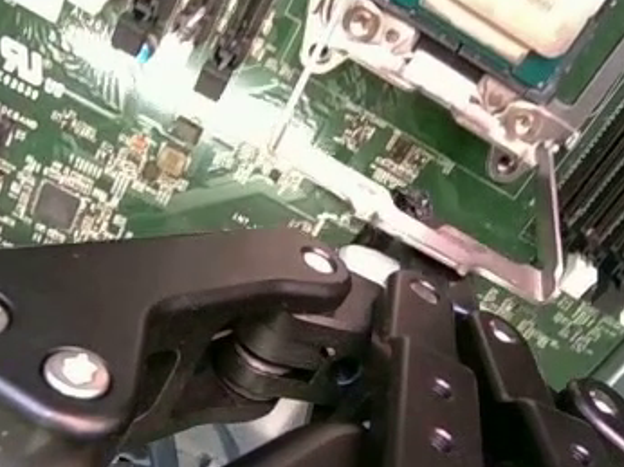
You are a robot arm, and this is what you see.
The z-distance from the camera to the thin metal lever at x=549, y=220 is 185 mm.
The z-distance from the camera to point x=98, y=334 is 78 mm.
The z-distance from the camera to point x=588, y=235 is 188 mm.
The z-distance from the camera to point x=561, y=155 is 186 mm.
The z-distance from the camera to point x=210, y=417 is 106 mm.
